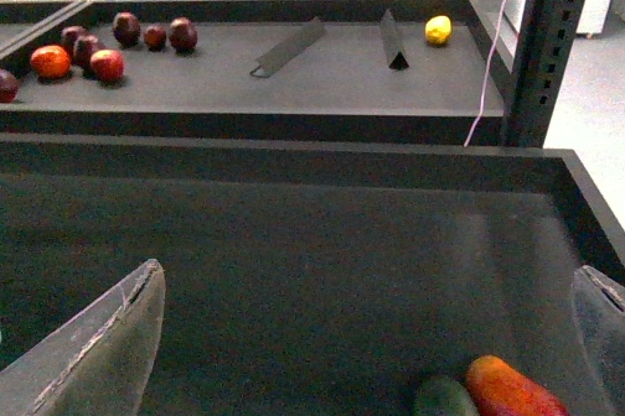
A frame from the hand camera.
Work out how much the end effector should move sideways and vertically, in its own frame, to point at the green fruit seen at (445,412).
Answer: It's 98 mm right and 339 mm down in the gripper's frame.
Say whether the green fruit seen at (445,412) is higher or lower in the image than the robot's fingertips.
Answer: In the image, the green fruit seen at (445,412) appears lower than the robot's fingertips.
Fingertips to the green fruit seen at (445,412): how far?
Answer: 404 mm away.
